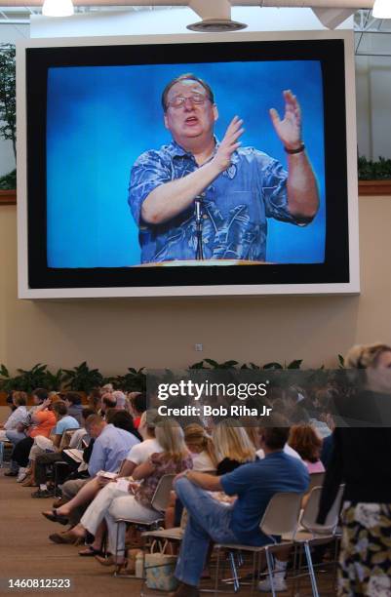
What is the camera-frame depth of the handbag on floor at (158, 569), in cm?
1145.8
